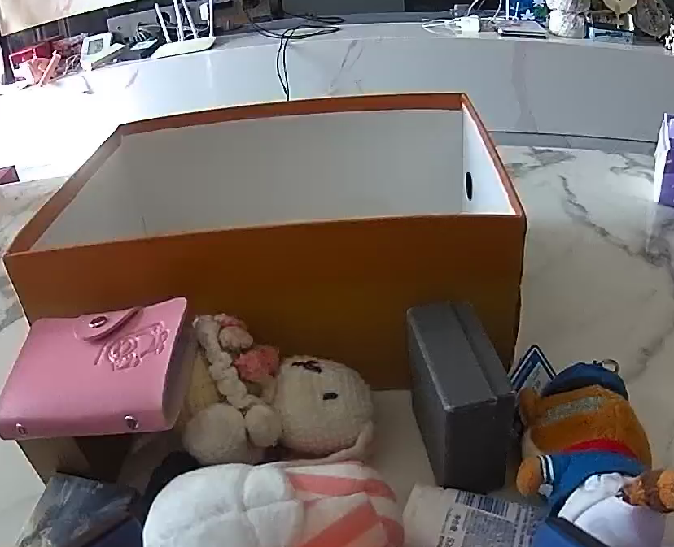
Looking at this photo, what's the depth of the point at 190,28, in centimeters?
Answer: 189.4 centimeters
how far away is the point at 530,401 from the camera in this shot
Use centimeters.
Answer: 29.7 centimeters
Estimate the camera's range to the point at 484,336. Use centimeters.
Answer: 28.8 centimeters
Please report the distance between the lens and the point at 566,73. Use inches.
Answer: 65.9 inches
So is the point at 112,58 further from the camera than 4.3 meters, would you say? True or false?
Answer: false
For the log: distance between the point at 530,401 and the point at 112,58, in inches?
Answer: 78.2 inches
